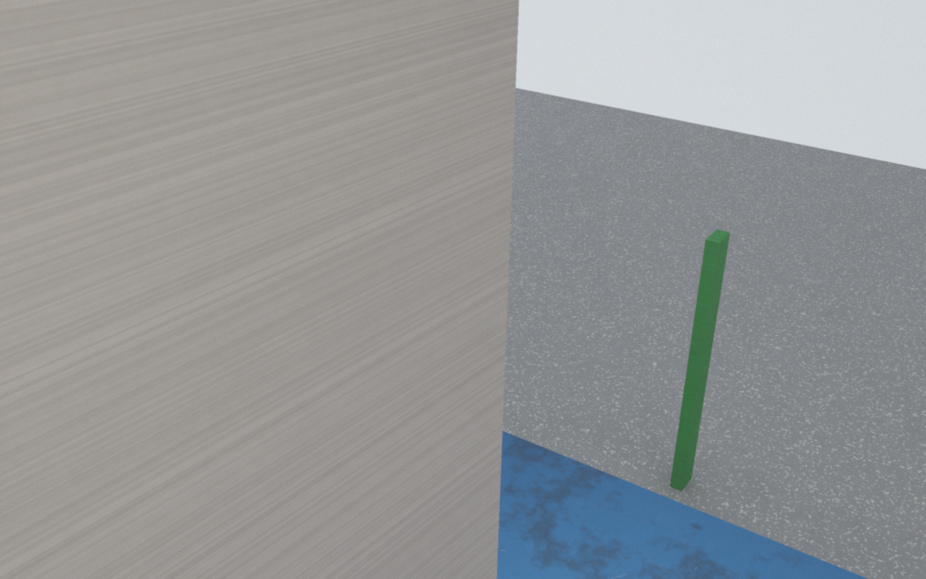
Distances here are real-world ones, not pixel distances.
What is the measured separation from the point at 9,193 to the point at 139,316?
4.5 centimetres

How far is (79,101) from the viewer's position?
0.198 meters

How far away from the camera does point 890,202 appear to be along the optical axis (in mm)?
3935

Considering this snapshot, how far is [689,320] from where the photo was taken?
3.058 meters

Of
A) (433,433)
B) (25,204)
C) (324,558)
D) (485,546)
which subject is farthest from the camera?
(485,546)

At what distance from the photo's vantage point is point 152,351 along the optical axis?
23.3cm

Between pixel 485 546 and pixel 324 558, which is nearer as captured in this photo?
pixel 324 558

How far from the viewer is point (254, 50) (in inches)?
8.98

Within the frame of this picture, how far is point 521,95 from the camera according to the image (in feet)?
17.040

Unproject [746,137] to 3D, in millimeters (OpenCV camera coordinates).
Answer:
(1366, -734, 4629)

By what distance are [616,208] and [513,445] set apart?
293.3 cm

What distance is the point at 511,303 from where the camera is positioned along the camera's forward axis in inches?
123.64

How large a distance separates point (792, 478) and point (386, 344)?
2.275 meters

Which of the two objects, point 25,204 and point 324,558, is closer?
point 25,204

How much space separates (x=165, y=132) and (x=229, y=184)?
0.023 metres

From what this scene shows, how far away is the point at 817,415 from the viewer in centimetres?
261.0

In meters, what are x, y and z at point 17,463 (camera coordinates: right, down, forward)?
(-0.099, 0.039, 0.213)

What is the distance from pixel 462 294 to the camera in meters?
0.329

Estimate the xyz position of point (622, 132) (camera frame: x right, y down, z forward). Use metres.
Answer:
(0.777, -0.766, 4.673)

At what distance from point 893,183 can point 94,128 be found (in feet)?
14.383

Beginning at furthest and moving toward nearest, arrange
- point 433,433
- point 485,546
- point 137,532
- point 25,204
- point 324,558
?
point 485,546 → point 433,433 → point 324,558 → point 137,532 → point 25,204

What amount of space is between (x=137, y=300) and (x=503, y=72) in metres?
0.141
